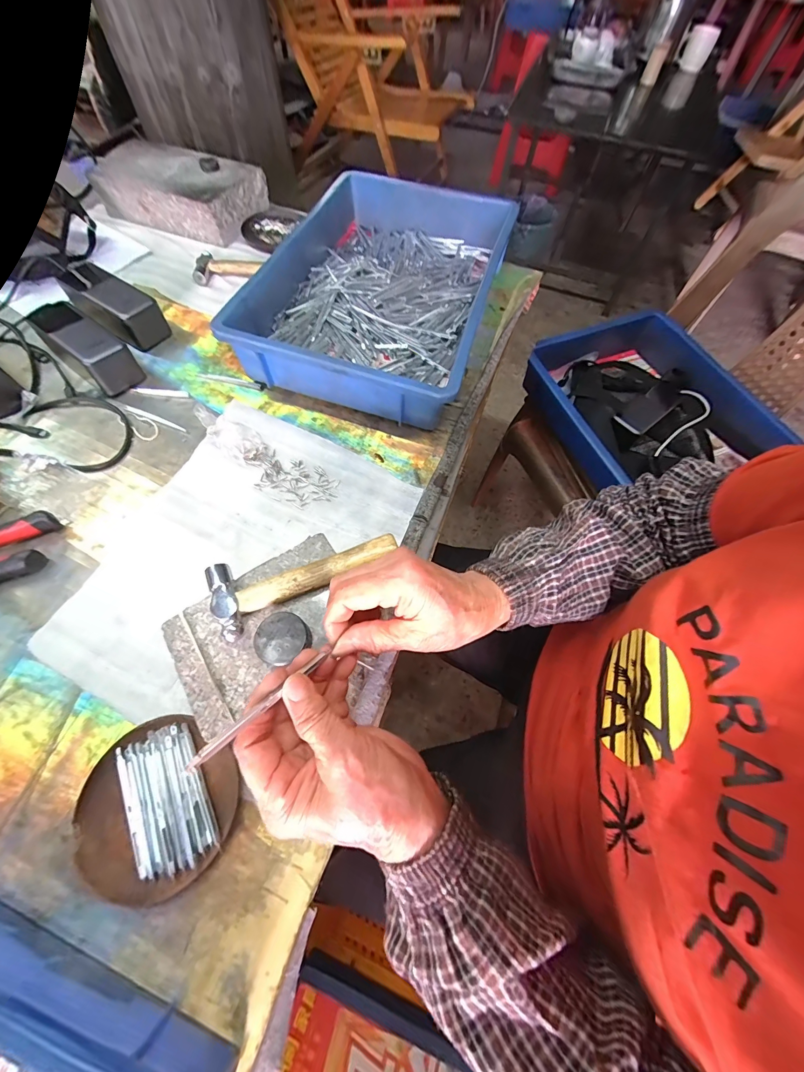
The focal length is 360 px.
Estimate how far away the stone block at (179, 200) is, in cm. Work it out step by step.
Opposite edges: (92, 170), (265, 209)
Physical span ≈ 31.4 cm
Span in pixels = √((265 − 92)² + (209 − 170)²) = 177 px
Distance from the camera = focal length × physical span / span in pixels = 360 × 31.4 / 177 = 63.9 cm
